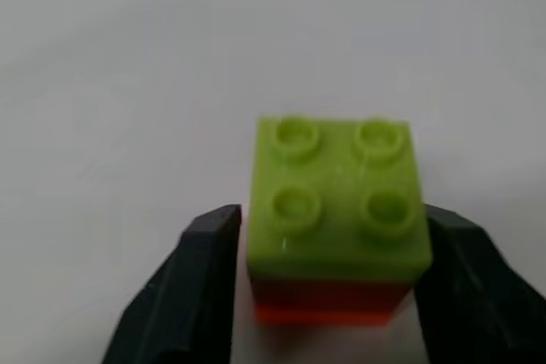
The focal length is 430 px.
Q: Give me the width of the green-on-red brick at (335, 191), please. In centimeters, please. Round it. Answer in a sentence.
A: Width-wise, the green-on-red brick at (335, 191) comes in at 3 cm.
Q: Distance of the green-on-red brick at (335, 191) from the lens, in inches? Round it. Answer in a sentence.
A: The estimated depth of the green-on-red brick at (335, 191) from the camera is 3 in.
